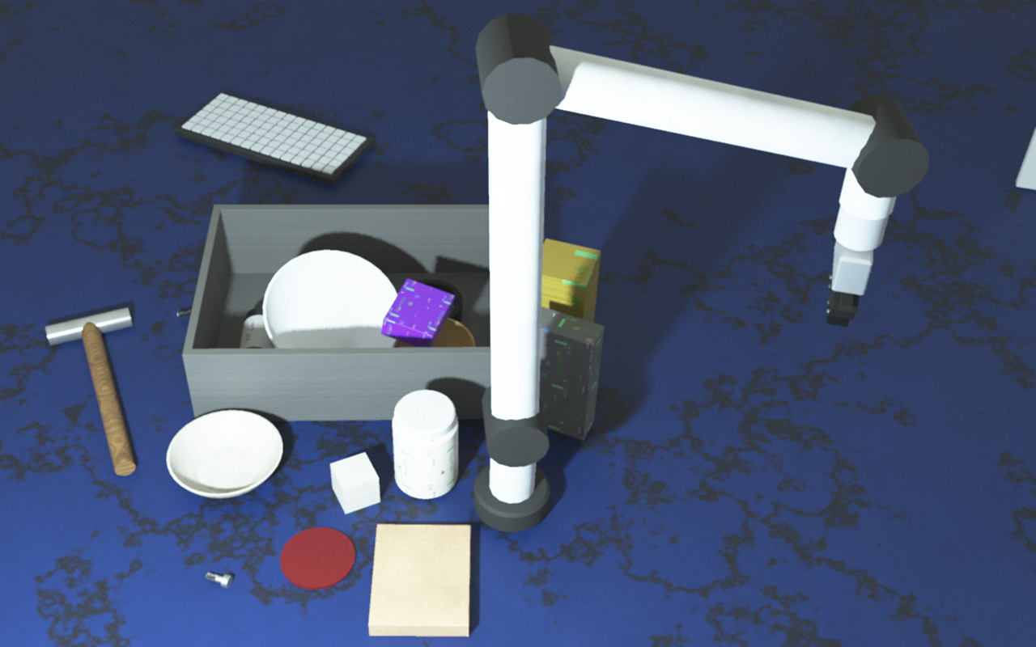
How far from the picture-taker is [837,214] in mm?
2020

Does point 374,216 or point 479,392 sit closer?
point 479,392

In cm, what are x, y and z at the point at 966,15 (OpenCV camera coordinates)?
(87.3, -59.9, 250.2)

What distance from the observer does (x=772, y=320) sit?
183.3 cm

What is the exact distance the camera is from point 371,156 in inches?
82.40

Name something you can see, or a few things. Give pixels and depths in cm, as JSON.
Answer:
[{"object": "block", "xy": [355, 483], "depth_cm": 152.9}, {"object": "hammer", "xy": [101, 376], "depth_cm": 167.2}]

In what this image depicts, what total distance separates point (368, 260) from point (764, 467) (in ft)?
2.091

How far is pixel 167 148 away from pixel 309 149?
0.771ft

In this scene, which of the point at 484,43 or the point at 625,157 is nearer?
the point at 484,43

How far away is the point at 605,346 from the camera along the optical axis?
1782 millimetres

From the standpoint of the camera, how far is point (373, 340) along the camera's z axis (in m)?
1.716

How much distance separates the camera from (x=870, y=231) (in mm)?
1297

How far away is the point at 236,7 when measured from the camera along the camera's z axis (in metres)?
2.430

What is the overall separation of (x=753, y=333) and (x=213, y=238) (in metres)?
0.757

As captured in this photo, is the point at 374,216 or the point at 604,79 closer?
the point at 604,79

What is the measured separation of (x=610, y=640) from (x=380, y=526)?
0.985ft

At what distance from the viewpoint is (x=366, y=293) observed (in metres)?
1.737

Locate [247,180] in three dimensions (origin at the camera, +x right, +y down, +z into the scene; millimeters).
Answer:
(-428, -226, 2034)
